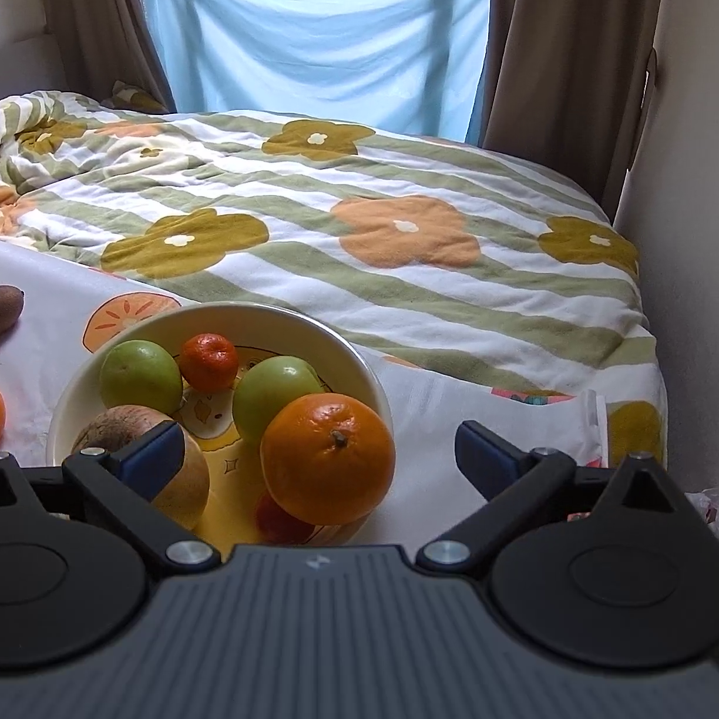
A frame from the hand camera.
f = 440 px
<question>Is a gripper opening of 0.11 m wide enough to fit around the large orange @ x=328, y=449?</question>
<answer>yes</answer>
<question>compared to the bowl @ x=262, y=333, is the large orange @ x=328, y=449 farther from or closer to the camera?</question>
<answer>closer</answer>
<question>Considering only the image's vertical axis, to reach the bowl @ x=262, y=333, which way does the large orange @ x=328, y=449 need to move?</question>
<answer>up</answer>
